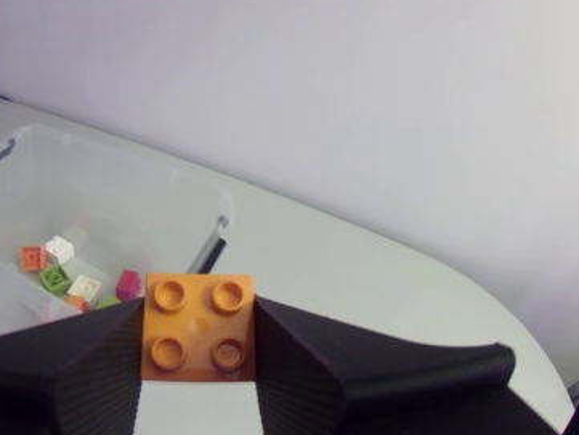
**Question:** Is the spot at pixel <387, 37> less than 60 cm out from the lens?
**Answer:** yes

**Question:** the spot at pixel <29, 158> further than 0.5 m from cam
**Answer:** no

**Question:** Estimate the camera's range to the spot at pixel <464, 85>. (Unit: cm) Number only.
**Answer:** 48.7

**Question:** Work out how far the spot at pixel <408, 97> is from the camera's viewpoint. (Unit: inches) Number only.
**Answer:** 20.6

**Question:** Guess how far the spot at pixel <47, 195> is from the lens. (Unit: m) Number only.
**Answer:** 0.392

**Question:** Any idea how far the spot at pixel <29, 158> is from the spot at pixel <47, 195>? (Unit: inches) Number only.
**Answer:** 2.2

